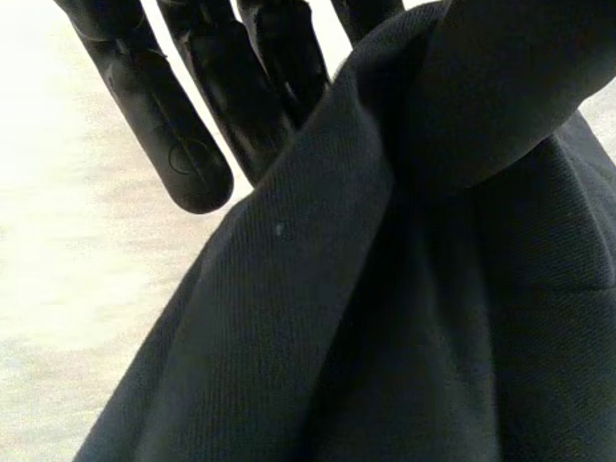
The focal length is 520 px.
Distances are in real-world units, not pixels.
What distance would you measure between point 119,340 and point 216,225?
0.156 meters

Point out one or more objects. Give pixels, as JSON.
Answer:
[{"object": "dark cloth", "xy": [445, 345]}]

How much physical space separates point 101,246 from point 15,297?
90 millimetres

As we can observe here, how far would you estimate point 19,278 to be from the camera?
524 millimetres

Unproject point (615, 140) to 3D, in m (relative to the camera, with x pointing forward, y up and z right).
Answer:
(0.888, 0.161, 0.548)

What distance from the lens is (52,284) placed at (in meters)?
0.533

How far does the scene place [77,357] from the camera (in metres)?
0.531

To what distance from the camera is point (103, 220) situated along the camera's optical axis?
1.837 ft

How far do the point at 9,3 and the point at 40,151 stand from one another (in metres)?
0.167

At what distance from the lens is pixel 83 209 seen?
0.555 m

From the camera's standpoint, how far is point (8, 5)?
56.0 cm

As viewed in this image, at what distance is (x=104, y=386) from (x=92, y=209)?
7.06 inches

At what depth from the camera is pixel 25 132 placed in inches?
21.53

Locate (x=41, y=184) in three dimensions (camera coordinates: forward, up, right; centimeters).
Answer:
(54.5, 4.8, -27.0)

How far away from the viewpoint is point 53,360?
1.715 ft
